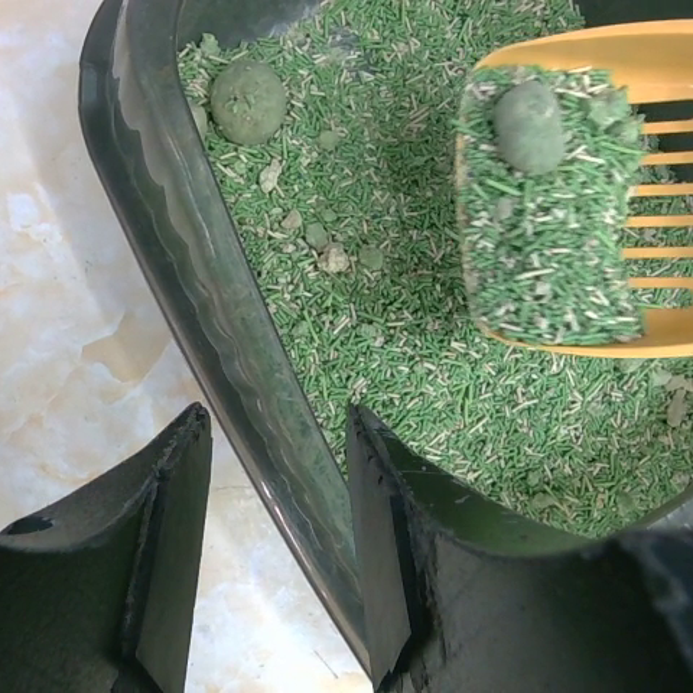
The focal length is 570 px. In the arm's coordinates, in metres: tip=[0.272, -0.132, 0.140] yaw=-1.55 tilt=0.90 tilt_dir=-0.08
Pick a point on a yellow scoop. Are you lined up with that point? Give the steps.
Yellow scoop: pixel (667, 61)
Where the gripper would land if lowered straight down: (267, 407)
Offset right in the image ≈ 0.125 m
Offset up in the image ≈ 0.109 m
Image right, in the arm's axes = (cos(yaw), sin(yaw)) = (cos(-1.55), sin(-1.55)) = (0.021, -1.000)
Image up, in the arm's axes = (-sin(yaw), cos(yaw)) = (1.000, 0.021)
Move = offset right × image right + offset up × image up = 0.125 × (0.021, -1.000) + 0.109 × (1.000, 0.021) = (0.112, -0.123) m
Goal = tip + move = (0.272, -0.132) + (0.112, -0.123) = (0.384, -0.255) m
Length of the move = √(0.112² + (-0.123)²) = 0.166 m
Lined up (within 0.02 m)? 0.166 ≥ 0.02, so no
